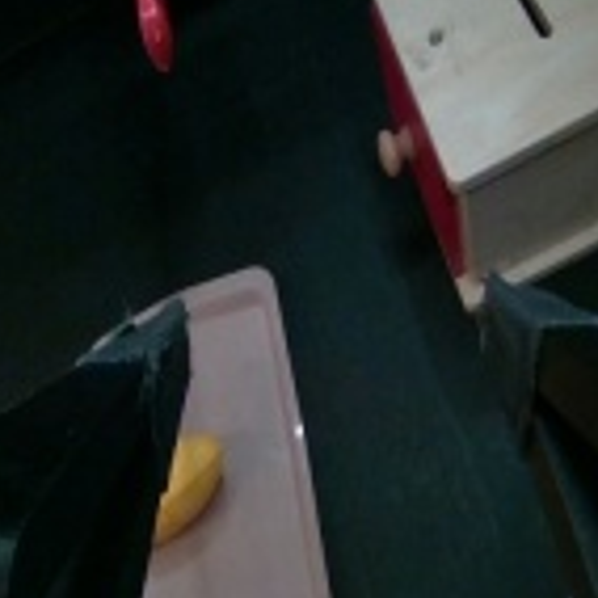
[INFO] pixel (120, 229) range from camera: 21.6 inches.
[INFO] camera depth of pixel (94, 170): 23.0 inches.
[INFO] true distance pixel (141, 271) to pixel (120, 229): 1.7 inches.
